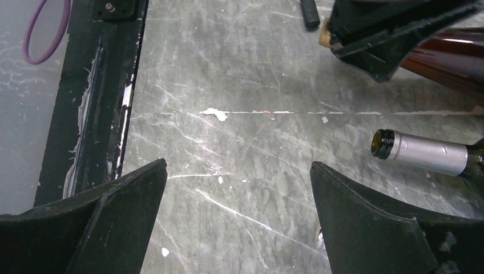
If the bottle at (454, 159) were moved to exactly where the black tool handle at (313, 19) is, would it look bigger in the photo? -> No
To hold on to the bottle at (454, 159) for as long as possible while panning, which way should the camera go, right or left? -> Right
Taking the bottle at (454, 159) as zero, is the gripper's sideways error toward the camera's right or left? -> Left
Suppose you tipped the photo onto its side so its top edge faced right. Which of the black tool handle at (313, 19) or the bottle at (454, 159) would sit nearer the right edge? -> The black tool handle
